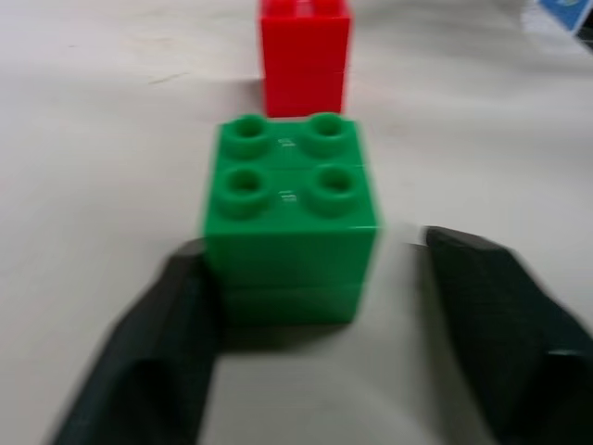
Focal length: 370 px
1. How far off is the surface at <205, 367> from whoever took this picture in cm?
Roughly 7.3 centimeters
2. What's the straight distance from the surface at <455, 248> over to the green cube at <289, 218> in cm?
Roughly 4.6 centimeters
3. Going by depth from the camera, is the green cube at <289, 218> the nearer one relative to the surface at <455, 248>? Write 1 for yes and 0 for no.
1
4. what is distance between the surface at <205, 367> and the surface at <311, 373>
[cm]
Roughly 2.2 centimeters
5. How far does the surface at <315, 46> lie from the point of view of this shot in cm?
Roughly 11.6 centimeters
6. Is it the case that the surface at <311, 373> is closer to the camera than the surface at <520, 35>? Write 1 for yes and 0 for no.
1
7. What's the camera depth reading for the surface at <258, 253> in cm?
Roughly 6.9 centimeters
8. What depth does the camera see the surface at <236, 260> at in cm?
Roughly 7.0 centimeters
